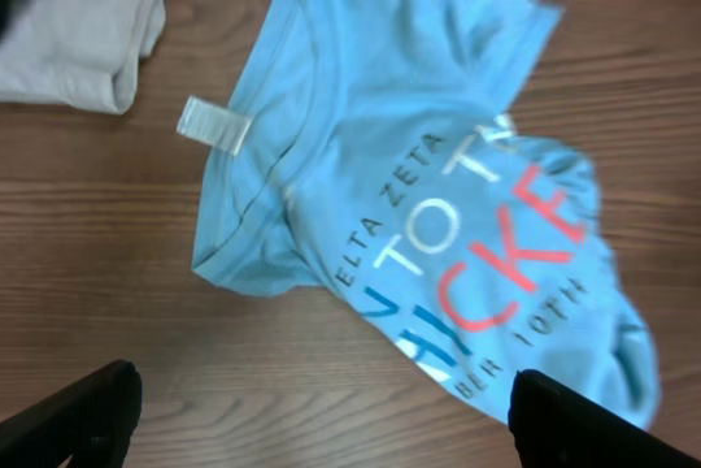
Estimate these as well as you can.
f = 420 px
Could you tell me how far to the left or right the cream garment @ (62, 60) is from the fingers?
0.138 m to the left

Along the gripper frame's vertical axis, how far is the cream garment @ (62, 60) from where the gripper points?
0.058 m up

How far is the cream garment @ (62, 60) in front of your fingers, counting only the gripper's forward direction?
0.164 m

